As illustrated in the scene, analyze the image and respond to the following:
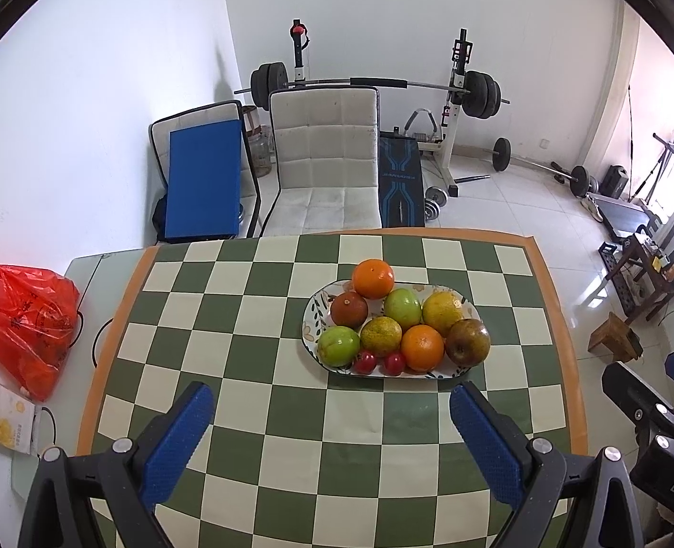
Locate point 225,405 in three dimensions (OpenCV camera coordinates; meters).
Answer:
(-0.165, 0.192, 0.377)

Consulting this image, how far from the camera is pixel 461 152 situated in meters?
2.199

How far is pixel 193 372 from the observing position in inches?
16.08

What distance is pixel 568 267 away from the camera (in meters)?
1.453

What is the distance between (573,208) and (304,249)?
2494mm

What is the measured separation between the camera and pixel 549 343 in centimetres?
41.2

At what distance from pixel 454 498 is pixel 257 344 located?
1.232 ft

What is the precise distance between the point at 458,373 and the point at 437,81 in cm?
211.3

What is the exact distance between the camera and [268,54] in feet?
5.307

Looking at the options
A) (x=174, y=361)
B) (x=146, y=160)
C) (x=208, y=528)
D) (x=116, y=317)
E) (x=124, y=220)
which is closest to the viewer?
(x=208, y=528)

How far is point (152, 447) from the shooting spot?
0.203ft

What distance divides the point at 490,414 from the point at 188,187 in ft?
3.694

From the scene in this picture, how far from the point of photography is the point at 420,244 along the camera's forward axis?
55.6cm

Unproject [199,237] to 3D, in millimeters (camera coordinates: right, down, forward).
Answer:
(-503, -142, 983)

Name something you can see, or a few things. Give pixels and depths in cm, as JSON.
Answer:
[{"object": "fruit plate", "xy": [311, 343], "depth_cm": 40.9}]

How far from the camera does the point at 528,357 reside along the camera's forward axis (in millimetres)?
402

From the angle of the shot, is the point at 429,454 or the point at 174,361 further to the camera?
the point at 174,361

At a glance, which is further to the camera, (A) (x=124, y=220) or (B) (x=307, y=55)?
(B) (x=307, y=55)
